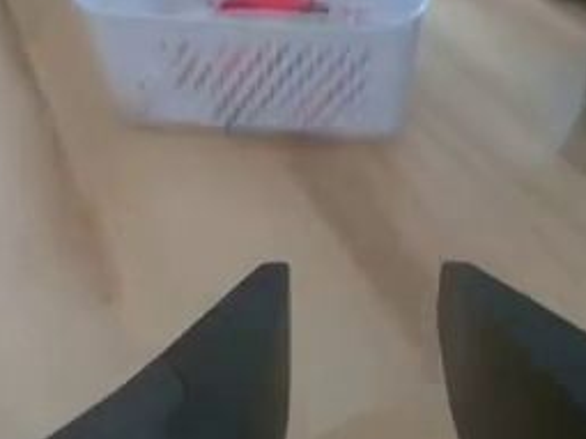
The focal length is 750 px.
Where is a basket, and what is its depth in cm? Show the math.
Location: (267, 72)
Endpoints: (85, 12), (418, 21)
Size in pixels = sqrt((418 - 85)^2 + (21 - 12)^2) = 333 px
Actual size ≈ 17.5 cm
Depth = focal length * actual size / size in pixels = 750 * 17.5 / 333 = 39.4 cm
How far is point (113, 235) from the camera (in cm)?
38.7
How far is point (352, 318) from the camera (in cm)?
34.4
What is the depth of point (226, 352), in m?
0.075
